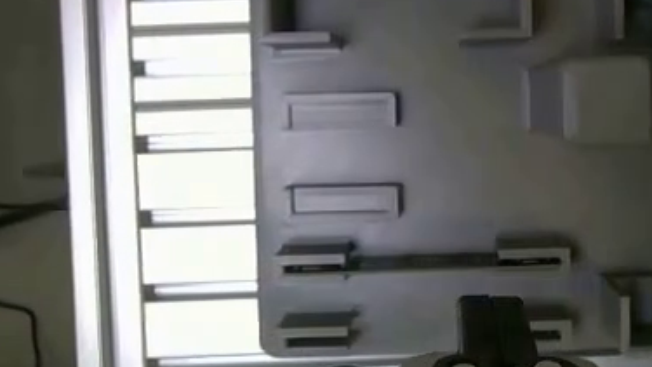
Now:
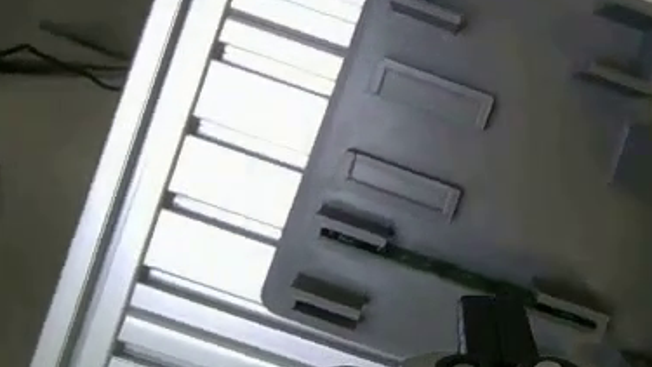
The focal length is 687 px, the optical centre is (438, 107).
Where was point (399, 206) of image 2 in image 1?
[349, 220]
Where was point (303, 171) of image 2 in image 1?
[255, 221]
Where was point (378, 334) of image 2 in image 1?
[373, 343]
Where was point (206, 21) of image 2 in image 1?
[120, 123]
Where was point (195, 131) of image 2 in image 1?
[149, 222]
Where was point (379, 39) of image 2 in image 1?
[274, 80]
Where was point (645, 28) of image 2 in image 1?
out of view
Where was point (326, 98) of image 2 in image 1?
[250, 149]
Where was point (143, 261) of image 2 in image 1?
[147, 355]
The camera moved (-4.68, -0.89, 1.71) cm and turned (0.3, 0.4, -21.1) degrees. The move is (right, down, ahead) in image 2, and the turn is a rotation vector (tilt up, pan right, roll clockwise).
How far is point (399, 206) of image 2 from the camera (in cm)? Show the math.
Match in image 1: (349, 220)
Lens distortion: small
Without the rotation = (349, 220) rotated by (-0.3, -0.4, 21.1) degrees = (309, 183)
Shift in x = 309 − 399 = -90 px
Pixels from centre = 309 − 438 = -129 px
Depth = (focal length × move right − pixels from centre × move ahead) / shift = (687 × (-4.68) − (-129) × 1.71) / (-90) = (-3215.16 − (-220.59)) / (-90) = -2994.57 / (-90) = 33.3 cm
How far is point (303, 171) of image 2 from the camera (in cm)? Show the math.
Match in image 1: (255, 221)
Lens distortion: small
Without the rotation = (255, 221) rotated by (-0.3, -0.4, 21.1) degrees = (220, 150)
Shift in x = 220 − 303 = -83 px
Pixels from centre = 220 − 438 = -218 px
Depth = (focal length × move right − pixels from centre × move ahead) / shift = (687 × (-4.68) − (-218) × 1.71) / (-83) = (-3215.16 − (-372.78)) / (-83) = -2842.38 / (-83) = 34.2 cm
